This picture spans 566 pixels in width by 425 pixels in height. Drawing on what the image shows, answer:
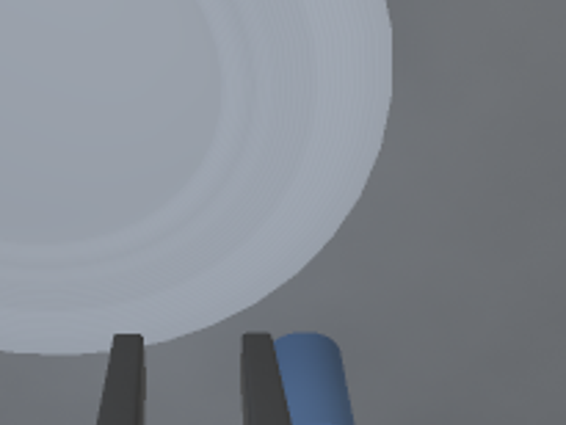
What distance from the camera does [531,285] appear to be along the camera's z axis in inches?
11.36

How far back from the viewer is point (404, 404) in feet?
1.102

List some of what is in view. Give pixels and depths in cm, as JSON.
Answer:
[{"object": "cylinder", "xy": [316, 398], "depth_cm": 27.6}]

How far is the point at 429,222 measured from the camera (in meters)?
0.262

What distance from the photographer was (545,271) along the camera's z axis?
0.284 metres

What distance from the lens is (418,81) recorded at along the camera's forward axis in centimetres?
22.1

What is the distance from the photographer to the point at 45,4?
18.5cm
